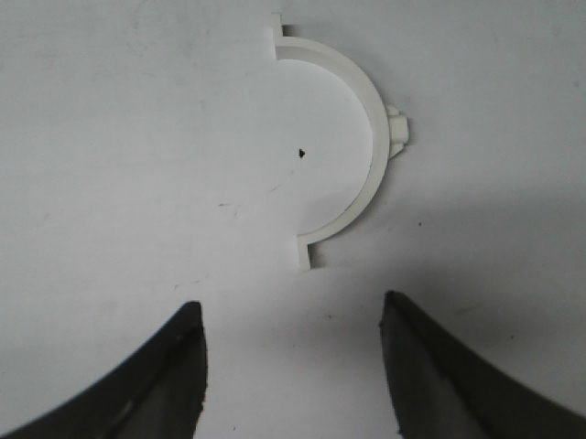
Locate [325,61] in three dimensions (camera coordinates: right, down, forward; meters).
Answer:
(0.022, -0.091, 0.280)

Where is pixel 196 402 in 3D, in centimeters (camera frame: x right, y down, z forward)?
(-2.1, 4.3, 10.0)

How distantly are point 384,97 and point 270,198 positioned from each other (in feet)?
0.316

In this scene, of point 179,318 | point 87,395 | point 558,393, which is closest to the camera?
point 87,395

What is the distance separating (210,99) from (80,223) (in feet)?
0.367

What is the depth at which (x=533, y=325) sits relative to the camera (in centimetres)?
27.7

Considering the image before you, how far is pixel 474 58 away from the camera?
286mm

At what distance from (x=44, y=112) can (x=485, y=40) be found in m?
0.281

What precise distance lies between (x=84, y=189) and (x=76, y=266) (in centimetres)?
4.8

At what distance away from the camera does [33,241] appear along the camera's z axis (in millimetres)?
281

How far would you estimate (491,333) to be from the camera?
0.277m

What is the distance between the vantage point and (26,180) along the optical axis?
0.928ft

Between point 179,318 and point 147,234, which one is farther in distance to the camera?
point 147,234

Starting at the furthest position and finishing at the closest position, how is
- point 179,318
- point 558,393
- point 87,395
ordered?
point 558,393 → point 179,318 → point 87,395

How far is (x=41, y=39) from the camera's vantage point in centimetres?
28.7

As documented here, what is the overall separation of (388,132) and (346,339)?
5.08 inches

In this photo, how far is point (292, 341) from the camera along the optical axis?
0.909ft

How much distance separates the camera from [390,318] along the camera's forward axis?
4.16 inches

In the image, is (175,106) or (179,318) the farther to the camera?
(175,106)

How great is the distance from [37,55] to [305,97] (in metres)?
0.171

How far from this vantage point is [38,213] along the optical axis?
28.2 cm

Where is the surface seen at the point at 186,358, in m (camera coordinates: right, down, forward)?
(-0.021, 0.031, 0.093)
